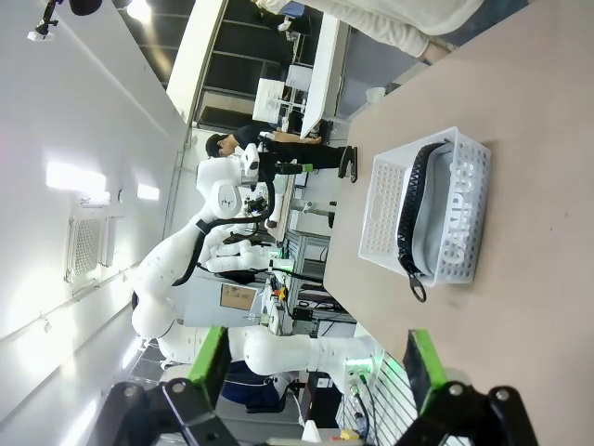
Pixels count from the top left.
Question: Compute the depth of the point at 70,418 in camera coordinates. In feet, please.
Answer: 7.5 ft

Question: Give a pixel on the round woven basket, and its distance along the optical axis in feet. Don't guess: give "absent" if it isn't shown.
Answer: absent

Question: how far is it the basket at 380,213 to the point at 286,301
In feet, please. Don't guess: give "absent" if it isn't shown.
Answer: 6.2 ft

